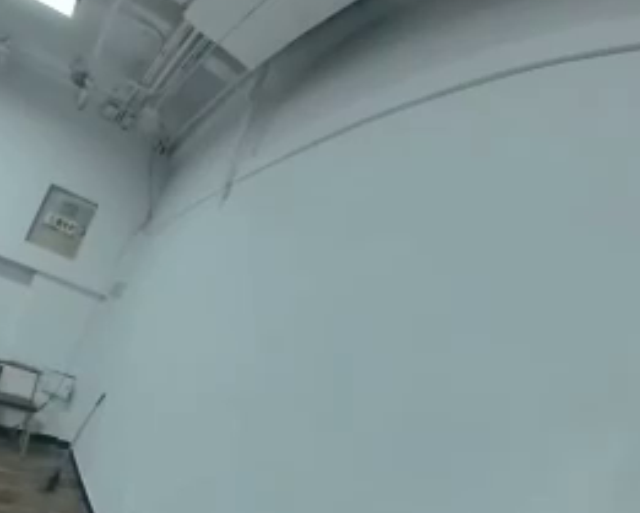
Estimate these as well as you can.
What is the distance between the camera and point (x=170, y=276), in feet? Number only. 7.3
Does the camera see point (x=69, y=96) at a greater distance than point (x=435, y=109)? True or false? True
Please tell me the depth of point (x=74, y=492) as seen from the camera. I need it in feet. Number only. 6.2
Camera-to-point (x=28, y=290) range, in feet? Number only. 9.0
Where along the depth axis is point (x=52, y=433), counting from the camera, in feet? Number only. 8.6
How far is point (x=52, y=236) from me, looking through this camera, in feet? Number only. 9.6
